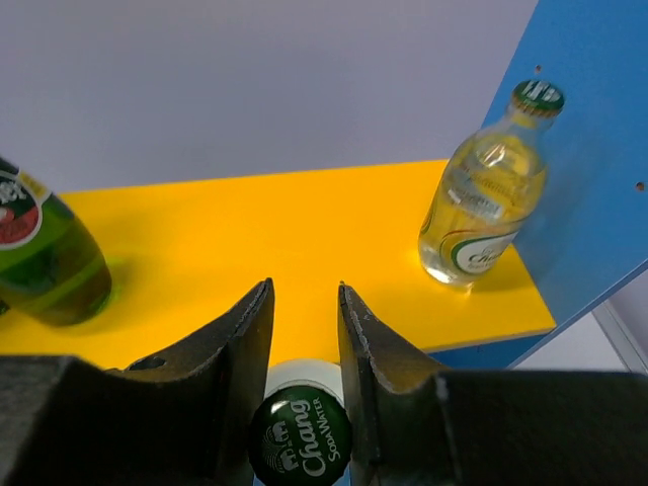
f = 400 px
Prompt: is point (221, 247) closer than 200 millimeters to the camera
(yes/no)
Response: No

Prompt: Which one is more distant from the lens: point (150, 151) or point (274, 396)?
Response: Point (150, 151)

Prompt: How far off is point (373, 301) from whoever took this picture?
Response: 323 millimeters

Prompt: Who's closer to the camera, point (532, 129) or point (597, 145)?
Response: Point (532, 129)

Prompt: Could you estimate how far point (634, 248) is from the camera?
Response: 245 millimeters

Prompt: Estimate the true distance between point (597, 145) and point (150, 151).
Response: 510 millimeters

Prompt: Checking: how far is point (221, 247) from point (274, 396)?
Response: 259 millimeters

